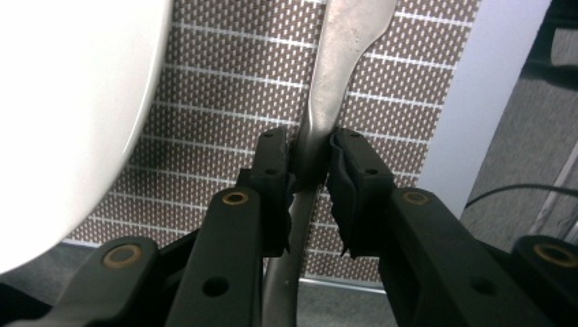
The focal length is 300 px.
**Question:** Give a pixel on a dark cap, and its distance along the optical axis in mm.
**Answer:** not found

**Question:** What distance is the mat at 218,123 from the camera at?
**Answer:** around 104 millimetres

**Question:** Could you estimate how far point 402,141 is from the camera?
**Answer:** around 106 millimetres

